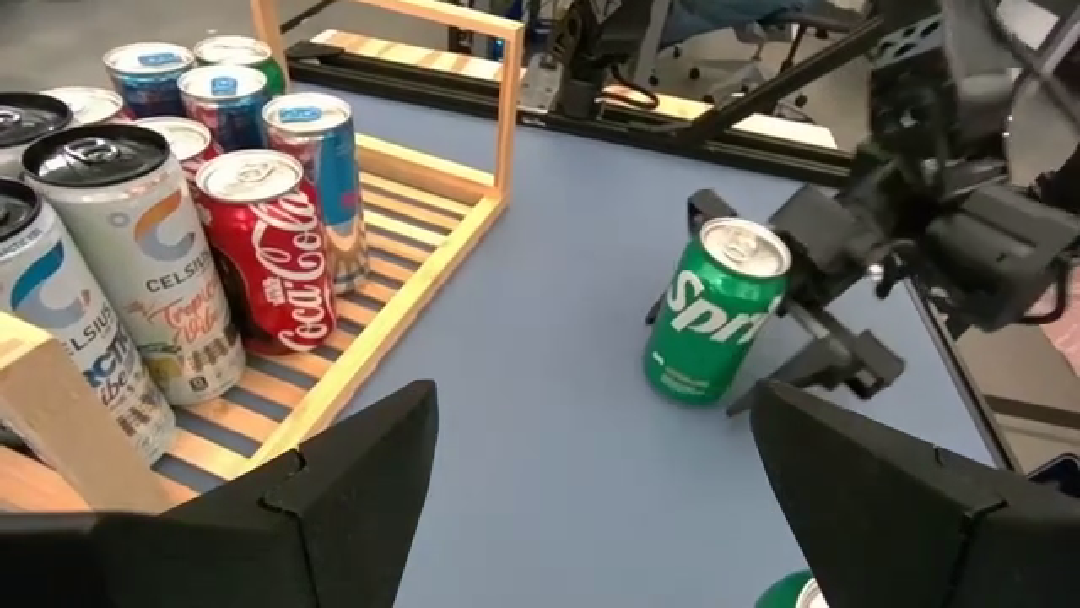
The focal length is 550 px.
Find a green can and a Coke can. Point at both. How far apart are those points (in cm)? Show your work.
Green can: at (729, 286), depth: about 32.4 cm
Coke can: at (264, 222), depth: about 29.6 cm
Offset in the image plane: about 26.5 cm
Depth offset = 32.4 - 29.6 = 2.8 cm
Distance = sqrt(offset in the image plane^2 + depth offset^2) = sqrt(26.5^2 + 2.8^2) = 26.6 cm
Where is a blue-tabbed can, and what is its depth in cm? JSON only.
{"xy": [223, 90], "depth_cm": 34.3}
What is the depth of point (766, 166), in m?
0.64
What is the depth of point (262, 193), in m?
0.29
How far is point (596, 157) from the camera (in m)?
0.63
